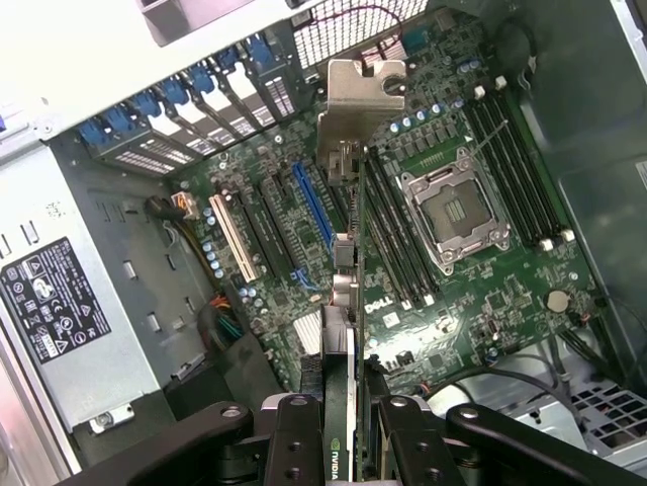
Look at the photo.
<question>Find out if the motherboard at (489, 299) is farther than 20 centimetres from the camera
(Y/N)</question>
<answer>Y</answer>
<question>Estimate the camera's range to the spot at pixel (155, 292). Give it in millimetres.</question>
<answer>About 283 millimetres.</answer>
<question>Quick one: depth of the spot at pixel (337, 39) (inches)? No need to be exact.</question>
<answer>Estimated at 12 inches.</answer>
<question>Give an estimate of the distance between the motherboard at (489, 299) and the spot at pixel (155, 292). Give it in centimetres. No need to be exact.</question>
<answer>About 29 centimetres, straight-line.</answer>
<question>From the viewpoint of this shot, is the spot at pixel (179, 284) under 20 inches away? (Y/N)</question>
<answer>Y</answer>
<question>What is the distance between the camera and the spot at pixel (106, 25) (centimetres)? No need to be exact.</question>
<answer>The spot at pixel (106, 25) sits about 40 centimetres away.</answer>
